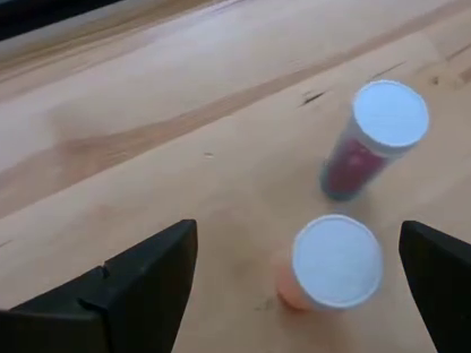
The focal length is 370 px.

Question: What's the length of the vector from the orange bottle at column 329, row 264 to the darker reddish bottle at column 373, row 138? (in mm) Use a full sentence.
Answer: The distance from the orange bottle at column 329, row 264 to the darker reddish bottle at column 373, row 138 is 45 mm.

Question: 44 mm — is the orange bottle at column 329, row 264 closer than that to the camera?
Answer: No.

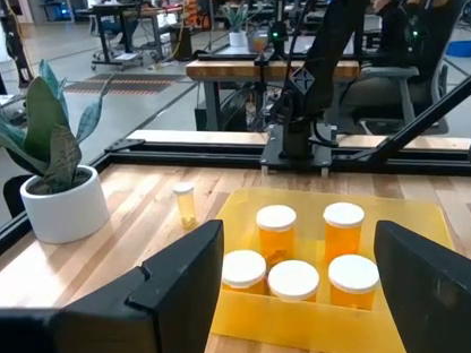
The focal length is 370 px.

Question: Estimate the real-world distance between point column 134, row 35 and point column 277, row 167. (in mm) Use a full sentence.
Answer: Between point column 134, row 35 and point column 277, row 167, the distance is 5576 mm.

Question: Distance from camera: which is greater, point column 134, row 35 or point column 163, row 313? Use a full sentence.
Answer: Between point column 163, row 313 and point column 134, row 35, the one that lies farther from the camera is point column 134, row 35.

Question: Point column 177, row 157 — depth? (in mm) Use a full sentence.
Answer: Point column 177, row 157 is at a depth of 733 mm.

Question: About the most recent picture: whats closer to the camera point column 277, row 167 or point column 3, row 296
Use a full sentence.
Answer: Point column 277, row 167 and point column 3, row 296 differ in depth, and the closer of them is point column 3, row 296.

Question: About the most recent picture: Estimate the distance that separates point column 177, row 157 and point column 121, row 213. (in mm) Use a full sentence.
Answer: Point column 177, row 157 and point column 121, row 213 sit about 182 mm from each other.

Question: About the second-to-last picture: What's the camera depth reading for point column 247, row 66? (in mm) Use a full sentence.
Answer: The depth of point column 247, row 66 is 202 mm.

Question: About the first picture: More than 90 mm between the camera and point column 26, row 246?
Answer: Yes.

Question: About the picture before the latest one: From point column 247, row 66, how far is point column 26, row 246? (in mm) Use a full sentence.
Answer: Point column 247, row 66 and point column 26, row 246 are 137 mm apart.

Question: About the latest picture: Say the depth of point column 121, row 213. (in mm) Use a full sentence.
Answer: Point column 121, row 213 has a depth from the camera of 590 mm.

